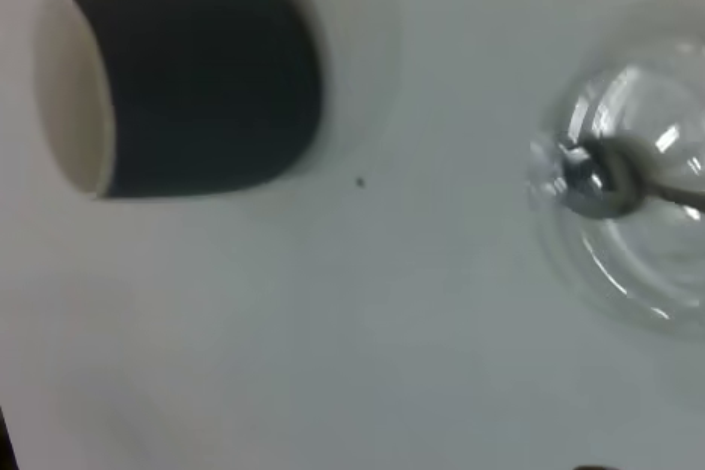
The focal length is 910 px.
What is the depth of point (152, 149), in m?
0.331
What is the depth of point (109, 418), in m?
0.672
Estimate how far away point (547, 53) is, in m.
0.291
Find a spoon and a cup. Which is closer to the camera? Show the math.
Spoon: at (607, 180), depth ≈ 28.2 cm
Cup: at (178, 74), depth ≈ 33.1 cm
Comparison: 28.2 < 33.1
Closer to the camera: spoon
